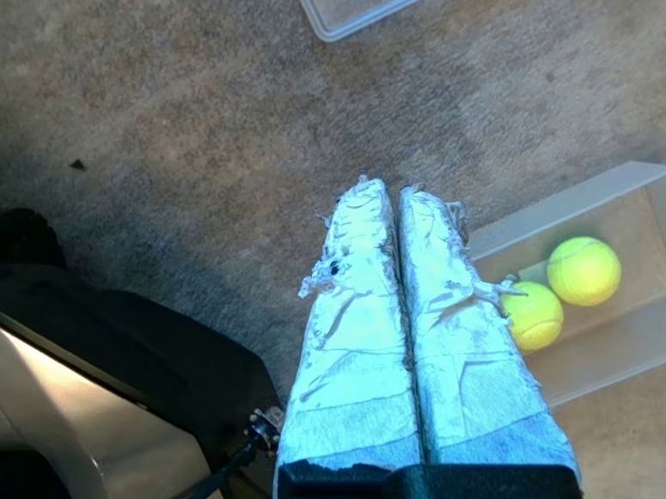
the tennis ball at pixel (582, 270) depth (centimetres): 50.1
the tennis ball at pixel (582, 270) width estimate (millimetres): 64
